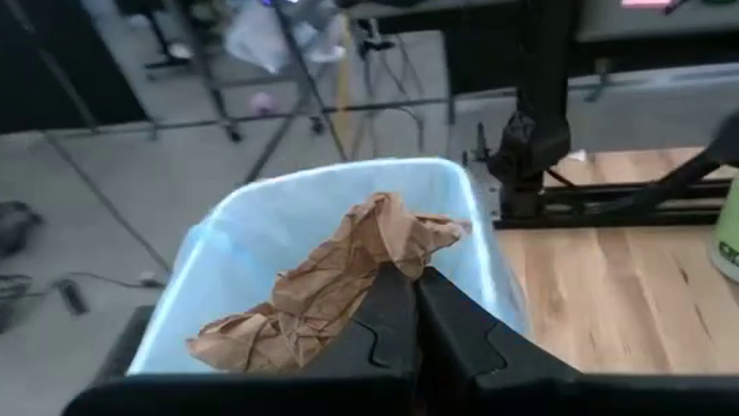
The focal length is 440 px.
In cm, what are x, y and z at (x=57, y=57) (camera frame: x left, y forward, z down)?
(201.5, 285.7, -97.3)

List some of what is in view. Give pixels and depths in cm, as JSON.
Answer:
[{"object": "light-blue bag", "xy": [223, 258], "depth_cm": 28.6}, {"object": "crumpled brown paper wad", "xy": [326, 297], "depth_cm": 11.7}]

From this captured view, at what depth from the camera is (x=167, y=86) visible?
152.48 inches

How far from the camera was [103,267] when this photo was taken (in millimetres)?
2063

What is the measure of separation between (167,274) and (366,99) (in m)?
1.575

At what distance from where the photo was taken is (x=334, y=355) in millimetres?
62

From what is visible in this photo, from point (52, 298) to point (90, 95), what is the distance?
169.3 centimetres

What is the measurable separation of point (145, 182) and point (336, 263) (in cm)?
286.7

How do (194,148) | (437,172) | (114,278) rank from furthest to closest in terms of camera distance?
1. (194,148)
2. (114,278)
3. (437,172)

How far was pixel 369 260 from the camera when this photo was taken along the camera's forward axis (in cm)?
11.3

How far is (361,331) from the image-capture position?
0.230ft

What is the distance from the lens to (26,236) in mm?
2404

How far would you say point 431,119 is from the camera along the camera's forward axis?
2515 mm

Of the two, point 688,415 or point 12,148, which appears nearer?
point 688,415

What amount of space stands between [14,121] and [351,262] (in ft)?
13.389

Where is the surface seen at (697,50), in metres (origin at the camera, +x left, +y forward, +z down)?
(-0.542, 0.712, -0.260)

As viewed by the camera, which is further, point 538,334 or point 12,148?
point 12,148

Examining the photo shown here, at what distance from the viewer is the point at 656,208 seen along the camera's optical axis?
23.01 inches
